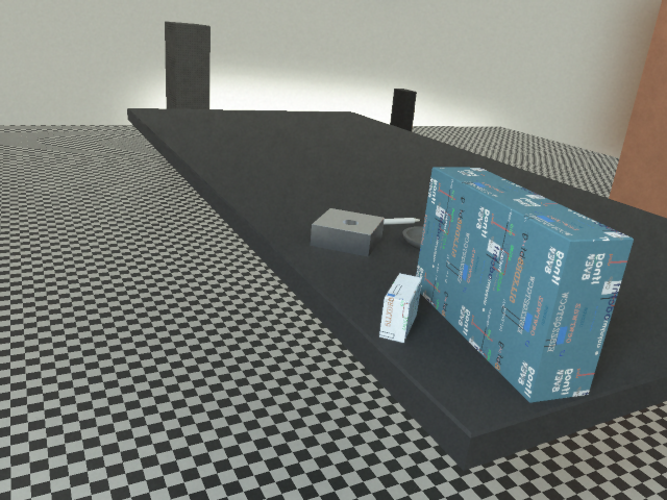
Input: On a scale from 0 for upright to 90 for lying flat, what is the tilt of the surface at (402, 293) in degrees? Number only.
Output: 90
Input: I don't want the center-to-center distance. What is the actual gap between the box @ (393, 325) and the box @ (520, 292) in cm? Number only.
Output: 2.3
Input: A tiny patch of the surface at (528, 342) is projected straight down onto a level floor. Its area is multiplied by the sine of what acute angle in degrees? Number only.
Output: 0
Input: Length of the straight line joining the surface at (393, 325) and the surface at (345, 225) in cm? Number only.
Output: 20.5
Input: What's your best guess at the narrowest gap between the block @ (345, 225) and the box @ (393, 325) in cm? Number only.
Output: 12.5
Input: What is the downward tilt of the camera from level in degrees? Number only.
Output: 21
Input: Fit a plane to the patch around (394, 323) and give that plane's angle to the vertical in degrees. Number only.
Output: 0
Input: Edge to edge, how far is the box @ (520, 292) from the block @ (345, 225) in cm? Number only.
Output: 8.3
